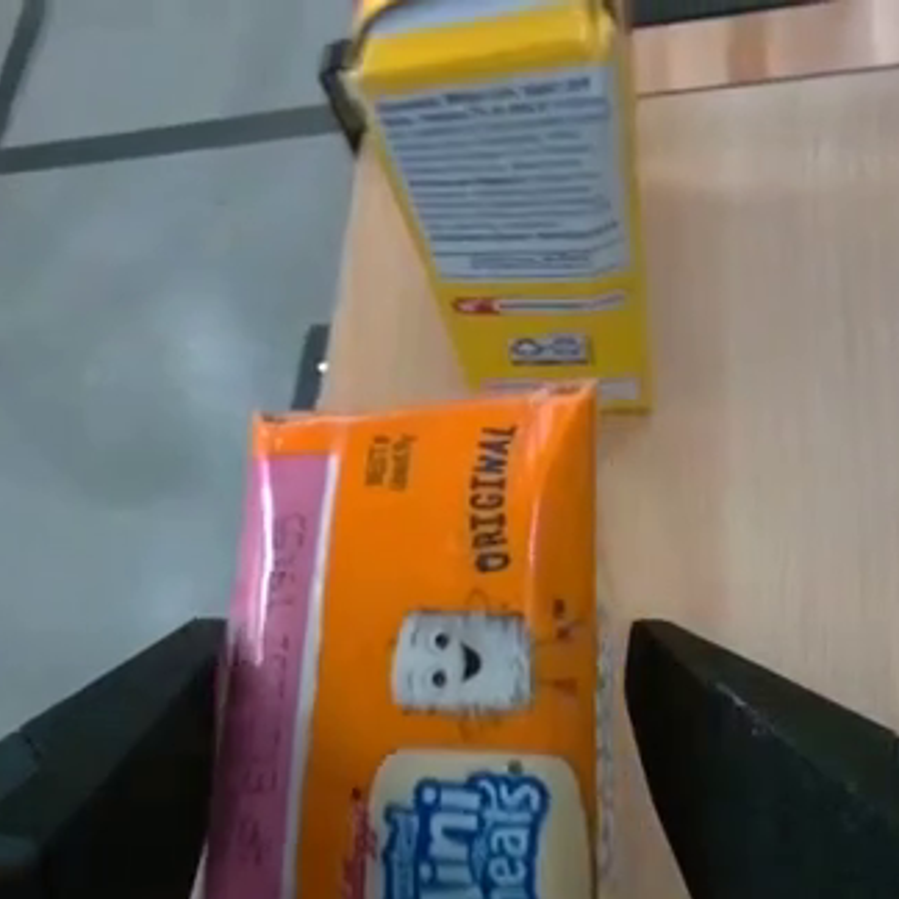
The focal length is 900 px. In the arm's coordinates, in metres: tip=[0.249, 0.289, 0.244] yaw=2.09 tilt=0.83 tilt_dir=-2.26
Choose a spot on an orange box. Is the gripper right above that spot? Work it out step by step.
Orange box: at (420, 725)
Going straight down, the gripper lands at: (441, 664)
Offset right in the picture ~ 0.004 m
Offset up in the picture ~ -0.011 m
Picture right, in the arm's axes = (cos(yaw), sin(yaw)) = (cos(2.09), sin(2.09)) = (-0.496, 0.868)
Picture up, in the arm's axes = (-sin(yaw), cos(yaw)) = (-0.868, -0.496)
Move = offset right * picture right + offset up * picture up = 0.004 * (-0.496, 0.868) + (-0.011) * (-0.868, -0.496) = (0.008, 0.009) m
New position = tip + move = (0.249, 0.289) + (0.008, 0.009) = (0.257, 0.298) m
Length of the move = sqrt(0.008**2 + 0.009**2) = 0.012 m
Lined up (within 0.02 m)? 0.012 < 0.02, so yes
